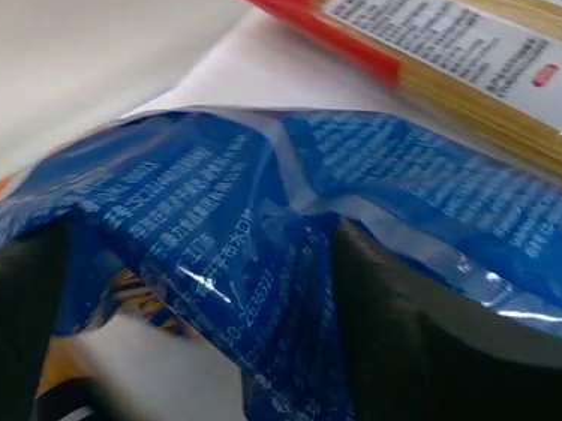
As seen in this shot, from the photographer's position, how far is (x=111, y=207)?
132 millimetres

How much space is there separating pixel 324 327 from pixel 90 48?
1.027 ft

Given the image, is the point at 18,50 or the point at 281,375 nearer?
the point at 281,375

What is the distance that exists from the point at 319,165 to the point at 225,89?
14.6 cm

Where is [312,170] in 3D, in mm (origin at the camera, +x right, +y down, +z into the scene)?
(8, -11, 162)

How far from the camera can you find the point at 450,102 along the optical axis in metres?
0.238

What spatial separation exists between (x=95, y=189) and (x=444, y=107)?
0.155 metres

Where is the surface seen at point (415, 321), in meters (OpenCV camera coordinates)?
(0.019, 0.016, 0.088)

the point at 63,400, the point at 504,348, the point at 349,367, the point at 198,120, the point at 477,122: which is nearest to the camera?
the point at 504,348

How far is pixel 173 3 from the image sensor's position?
1.246 feet

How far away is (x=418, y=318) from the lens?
8.9 centimetres

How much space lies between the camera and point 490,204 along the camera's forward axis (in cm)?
16.0

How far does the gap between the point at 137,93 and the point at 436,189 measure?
313 mm

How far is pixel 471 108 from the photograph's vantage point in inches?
9.17

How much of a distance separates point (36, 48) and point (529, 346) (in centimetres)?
37.0

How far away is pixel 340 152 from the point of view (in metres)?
0.168

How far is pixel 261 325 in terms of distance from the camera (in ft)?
0.427

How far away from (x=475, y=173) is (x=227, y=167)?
2.78 inches

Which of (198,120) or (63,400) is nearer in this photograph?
(198,120)

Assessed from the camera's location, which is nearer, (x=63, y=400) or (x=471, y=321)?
(x=471, y=321)

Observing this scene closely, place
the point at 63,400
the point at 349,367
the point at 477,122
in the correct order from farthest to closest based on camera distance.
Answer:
the point at 477,122, the point at 63,400, the point at 349,367

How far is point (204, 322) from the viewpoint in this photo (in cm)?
12.7

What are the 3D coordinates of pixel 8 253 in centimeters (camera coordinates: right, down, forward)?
(-5.5, 0.9, 11.4)
